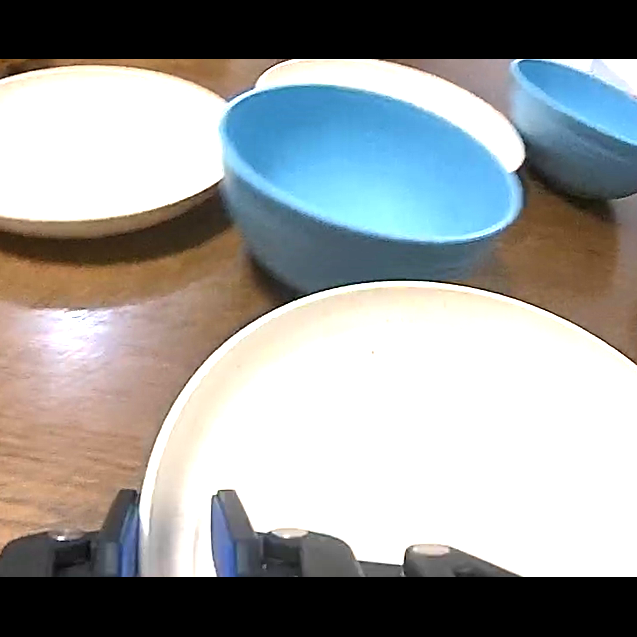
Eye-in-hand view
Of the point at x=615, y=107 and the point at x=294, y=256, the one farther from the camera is the point at x=615, y=107.
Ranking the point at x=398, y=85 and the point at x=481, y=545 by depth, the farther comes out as the point at x=398, y=85.
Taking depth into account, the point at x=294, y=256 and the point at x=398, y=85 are 32.6 centimeters apart.
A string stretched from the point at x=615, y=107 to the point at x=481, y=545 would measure 47.8 centimeters.
